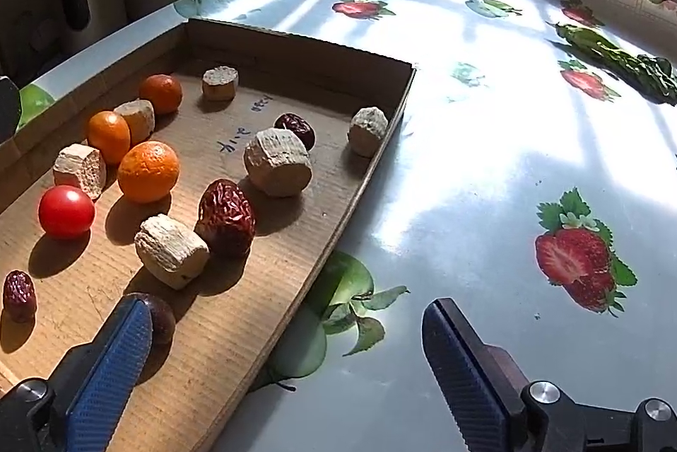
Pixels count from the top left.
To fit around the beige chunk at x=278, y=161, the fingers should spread 34mm.
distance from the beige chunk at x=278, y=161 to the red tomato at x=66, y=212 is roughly 115mm
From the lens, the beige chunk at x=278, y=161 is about 223mm away.
